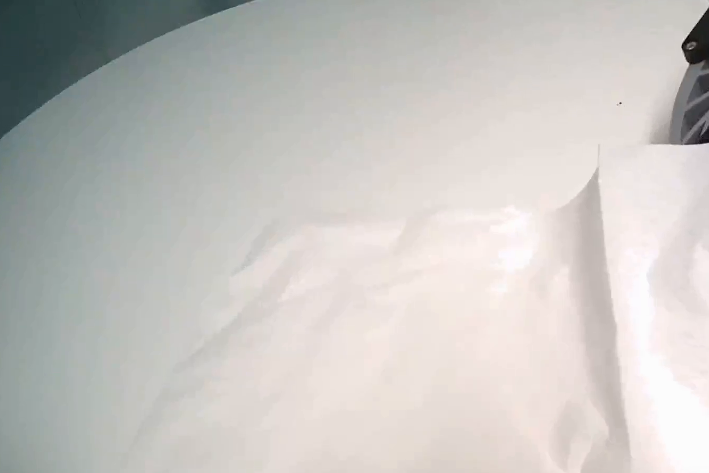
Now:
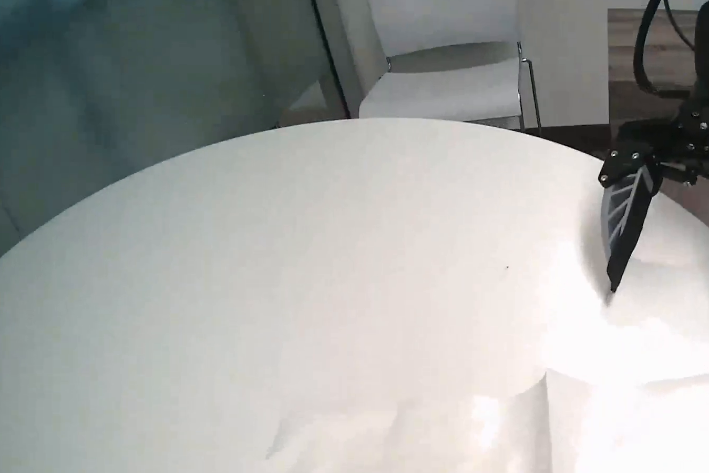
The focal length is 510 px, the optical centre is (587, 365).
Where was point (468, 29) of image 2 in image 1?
out of view
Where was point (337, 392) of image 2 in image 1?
[358, 207]
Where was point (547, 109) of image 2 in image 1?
hidden
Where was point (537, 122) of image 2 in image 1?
hidden
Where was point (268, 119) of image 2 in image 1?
hidden
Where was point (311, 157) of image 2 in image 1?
out of view
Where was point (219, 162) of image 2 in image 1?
out of view
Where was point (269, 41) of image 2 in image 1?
out of view
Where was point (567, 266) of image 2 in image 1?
hidden
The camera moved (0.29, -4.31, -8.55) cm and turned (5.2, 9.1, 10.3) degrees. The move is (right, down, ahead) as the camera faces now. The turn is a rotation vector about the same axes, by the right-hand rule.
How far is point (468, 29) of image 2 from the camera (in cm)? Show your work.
In image 1: out of view, so can't triangulate
Depth by eye ≈ 152.6 cm
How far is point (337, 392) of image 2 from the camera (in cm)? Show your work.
In image 1: (358, 207)
Lens distortion: too large to triangulate
Depth by eye ≈ 28.1 cm
